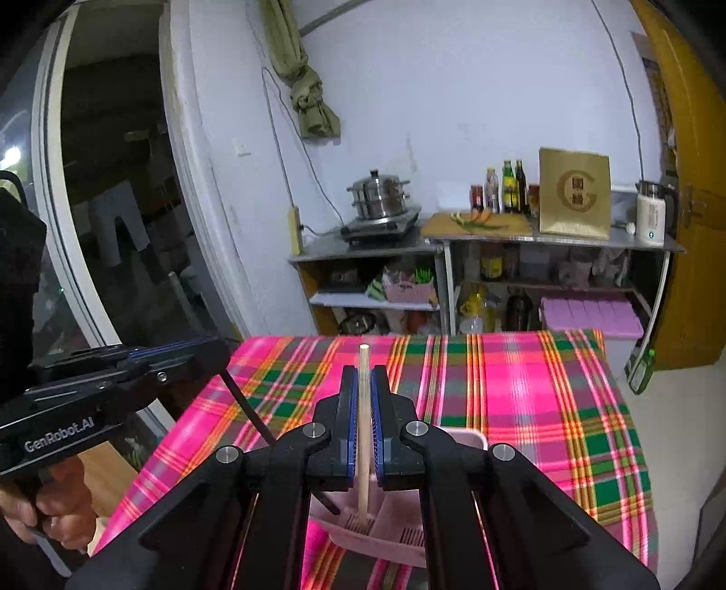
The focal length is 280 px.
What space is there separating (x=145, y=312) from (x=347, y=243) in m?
2.38

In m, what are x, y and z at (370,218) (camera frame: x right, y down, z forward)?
(0.043, -0.387, 1.227)

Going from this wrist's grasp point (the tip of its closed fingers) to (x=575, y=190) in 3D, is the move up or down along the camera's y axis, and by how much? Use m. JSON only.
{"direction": "up", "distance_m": 0.427}

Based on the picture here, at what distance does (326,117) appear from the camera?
4.249ft

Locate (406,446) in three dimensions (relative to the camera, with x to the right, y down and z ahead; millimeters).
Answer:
(14, 43, 76)

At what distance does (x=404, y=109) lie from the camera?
1.17 m

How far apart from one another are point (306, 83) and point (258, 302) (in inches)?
47.18

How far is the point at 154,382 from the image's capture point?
0.09 meters

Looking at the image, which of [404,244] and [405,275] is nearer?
[404,244]

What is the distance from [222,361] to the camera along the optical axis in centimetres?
12.7

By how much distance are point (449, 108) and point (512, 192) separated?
20.44 inches

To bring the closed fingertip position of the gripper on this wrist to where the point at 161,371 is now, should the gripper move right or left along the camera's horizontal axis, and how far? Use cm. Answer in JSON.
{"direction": "left", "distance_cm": 8.7}

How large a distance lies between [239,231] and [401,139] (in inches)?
36.60

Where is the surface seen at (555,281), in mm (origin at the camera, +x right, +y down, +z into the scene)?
(954, -112, 1130)

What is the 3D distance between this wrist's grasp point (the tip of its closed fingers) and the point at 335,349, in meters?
0.44

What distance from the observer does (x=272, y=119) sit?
3.633 ft

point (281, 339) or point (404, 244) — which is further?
point (404, 244)

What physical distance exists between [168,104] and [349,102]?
95.8 centimetres

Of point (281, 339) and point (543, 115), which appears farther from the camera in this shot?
point (543, 115)

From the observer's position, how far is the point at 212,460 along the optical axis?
0.203 ft

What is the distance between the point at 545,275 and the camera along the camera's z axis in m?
1.15

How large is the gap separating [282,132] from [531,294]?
1536mm

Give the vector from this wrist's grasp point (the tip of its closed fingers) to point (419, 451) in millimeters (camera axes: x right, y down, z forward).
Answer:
(16, 7, -56)

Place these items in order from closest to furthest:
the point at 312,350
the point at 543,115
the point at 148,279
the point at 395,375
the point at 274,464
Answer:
the point at 274,464 → the point at 395,375 → the point at 312,350 → the point at 543,115 → the point at 148,279

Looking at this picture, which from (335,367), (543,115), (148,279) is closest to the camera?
(335,367)

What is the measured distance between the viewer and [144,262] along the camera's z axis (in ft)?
7.12

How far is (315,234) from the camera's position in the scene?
1.48 m
